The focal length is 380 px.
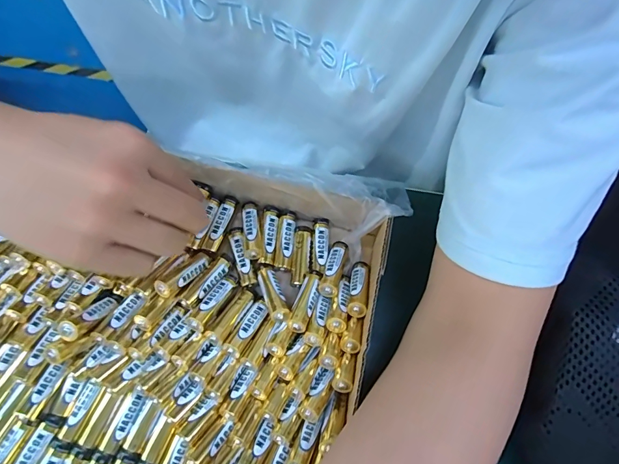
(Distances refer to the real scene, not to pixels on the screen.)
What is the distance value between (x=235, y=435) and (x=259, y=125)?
0.857ft

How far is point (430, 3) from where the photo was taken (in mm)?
197

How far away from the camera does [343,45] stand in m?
0.239

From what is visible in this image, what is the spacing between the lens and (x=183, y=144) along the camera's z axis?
37.8cm

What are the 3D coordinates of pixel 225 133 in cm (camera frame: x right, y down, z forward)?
(-8.2, -9.5, 37.3)

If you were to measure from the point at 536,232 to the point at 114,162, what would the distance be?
0.731ft

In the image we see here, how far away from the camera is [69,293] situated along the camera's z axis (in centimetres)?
27.0

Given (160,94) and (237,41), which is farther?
(160,94)

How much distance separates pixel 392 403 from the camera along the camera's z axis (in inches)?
8.04

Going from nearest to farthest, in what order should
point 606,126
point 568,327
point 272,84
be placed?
point 606,126 → point 568,327 → point 272,84

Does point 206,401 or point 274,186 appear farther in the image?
point 274,186

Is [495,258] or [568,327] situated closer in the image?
[495,258]

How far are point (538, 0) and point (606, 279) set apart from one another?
16.3cm

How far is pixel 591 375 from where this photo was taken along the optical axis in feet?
0.696

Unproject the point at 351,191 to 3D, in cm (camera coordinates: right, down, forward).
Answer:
(3.0, -2.8, 27.1)

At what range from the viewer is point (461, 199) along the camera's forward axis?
0.687 feet

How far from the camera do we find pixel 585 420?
0.212 meters

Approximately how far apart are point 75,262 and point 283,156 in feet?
0.724

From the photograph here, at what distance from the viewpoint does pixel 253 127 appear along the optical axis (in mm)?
366

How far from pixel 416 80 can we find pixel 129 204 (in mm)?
186

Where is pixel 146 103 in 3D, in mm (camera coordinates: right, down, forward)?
(-145, -114, 343)

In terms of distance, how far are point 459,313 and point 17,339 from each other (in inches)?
11.19

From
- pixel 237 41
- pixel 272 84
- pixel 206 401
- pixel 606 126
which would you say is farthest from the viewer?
pixel 272 84
